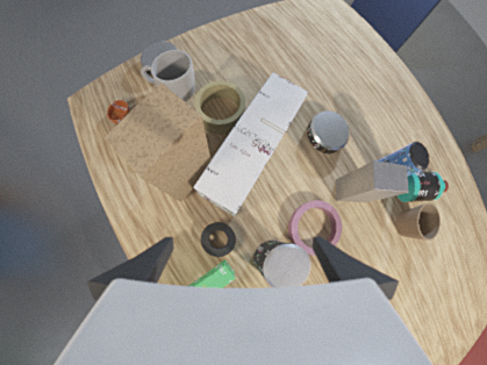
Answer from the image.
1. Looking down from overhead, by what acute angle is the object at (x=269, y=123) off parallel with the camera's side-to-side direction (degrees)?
59
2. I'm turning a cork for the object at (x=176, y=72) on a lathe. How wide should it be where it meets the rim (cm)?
7
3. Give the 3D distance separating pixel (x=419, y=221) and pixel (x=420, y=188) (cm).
9
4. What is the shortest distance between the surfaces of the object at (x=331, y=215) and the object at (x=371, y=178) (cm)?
2
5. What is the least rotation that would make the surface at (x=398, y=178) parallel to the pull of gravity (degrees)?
90
